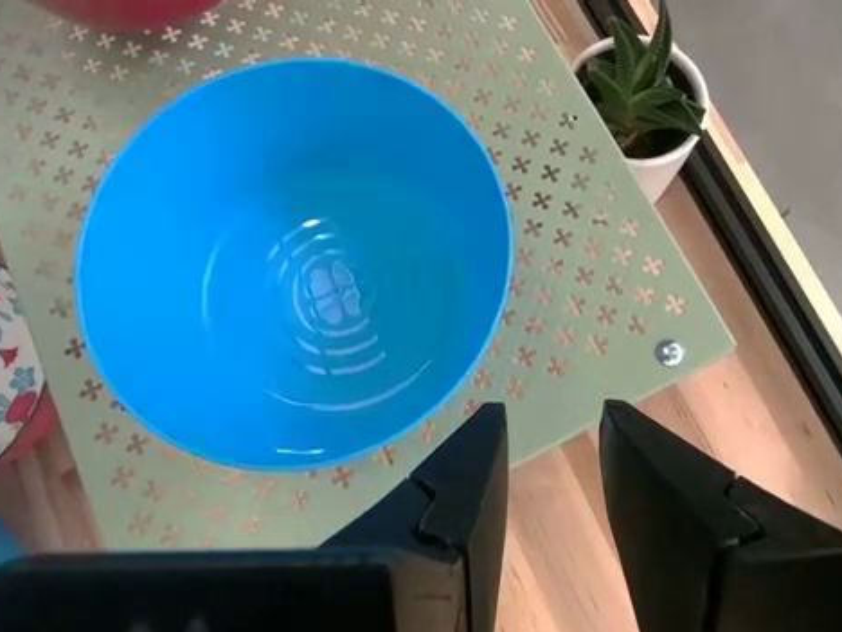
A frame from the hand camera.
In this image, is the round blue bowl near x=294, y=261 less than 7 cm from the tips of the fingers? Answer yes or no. No
